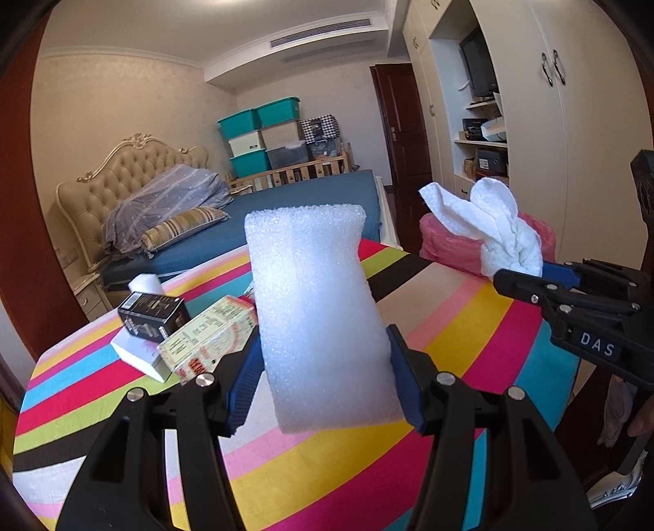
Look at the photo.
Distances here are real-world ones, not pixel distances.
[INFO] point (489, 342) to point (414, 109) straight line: 406.5 centimetres.
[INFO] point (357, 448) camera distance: 13.7 centimetres.
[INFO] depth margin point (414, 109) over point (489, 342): 295.7 centimetres.
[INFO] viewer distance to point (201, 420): 5.4 centimetres.
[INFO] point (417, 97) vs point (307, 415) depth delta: 294.2 centimetres.
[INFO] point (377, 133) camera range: 362.1 centimetres.
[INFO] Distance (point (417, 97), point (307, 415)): 423.5 centimetres.
